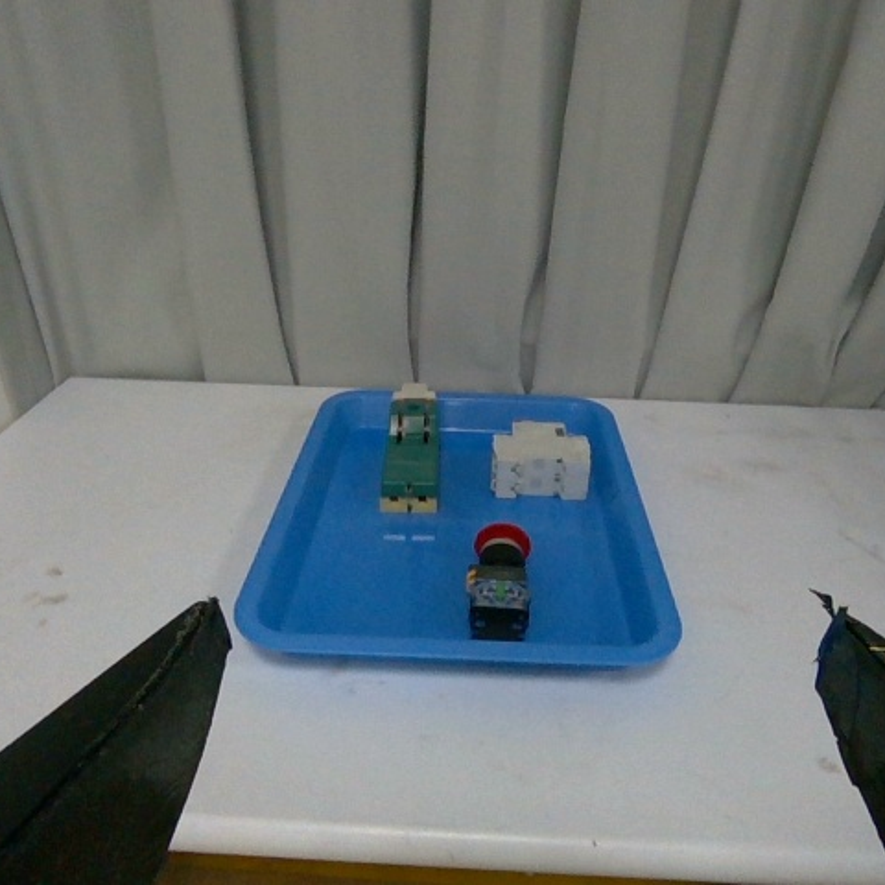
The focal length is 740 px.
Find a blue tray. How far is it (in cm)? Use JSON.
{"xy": [340, 590], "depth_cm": 48.9}
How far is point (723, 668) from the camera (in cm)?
44.0
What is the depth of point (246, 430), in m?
0.675
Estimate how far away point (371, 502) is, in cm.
57.8
